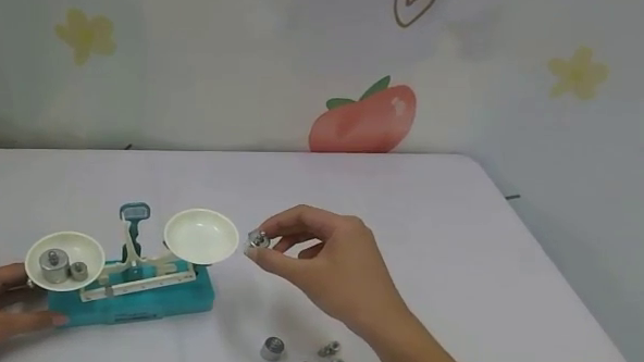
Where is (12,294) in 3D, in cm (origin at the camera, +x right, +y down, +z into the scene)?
(-30.1, 12.3, 46.0)

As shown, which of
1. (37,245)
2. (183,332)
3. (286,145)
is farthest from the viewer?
(286,145)

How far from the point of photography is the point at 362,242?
423 millimetres

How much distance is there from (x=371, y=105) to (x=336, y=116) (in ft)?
0.163

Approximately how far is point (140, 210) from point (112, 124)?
0.272 meters

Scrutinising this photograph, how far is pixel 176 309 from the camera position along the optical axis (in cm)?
50.2

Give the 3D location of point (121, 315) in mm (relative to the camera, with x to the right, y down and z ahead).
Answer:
(-190, 144, 473)

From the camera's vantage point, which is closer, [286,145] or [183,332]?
[183,332]

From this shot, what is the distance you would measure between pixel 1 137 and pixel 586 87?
743 mm

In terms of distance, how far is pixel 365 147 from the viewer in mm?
818

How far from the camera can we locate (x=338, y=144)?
79.2 centimetres

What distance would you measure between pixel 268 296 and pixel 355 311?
171 mm

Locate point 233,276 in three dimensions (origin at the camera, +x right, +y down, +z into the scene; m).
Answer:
(-0.095, 0.116, 0.564)

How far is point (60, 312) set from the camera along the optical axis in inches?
17.36

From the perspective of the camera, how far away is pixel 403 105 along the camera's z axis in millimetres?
782

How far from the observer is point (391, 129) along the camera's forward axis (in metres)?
0.808

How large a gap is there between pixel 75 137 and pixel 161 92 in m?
0.148

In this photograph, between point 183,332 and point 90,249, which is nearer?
point 90,249

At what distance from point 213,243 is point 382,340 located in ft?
0.561

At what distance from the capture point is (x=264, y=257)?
1.405ft

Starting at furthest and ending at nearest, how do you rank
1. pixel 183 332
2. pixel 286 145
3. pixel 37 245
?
pixel 286 145 → pixel 183 332 → pixel 37 245

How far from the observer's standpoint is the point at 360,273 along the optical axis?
41.3 cm

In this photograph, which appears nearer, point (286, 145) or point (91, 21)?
point (91, 21)
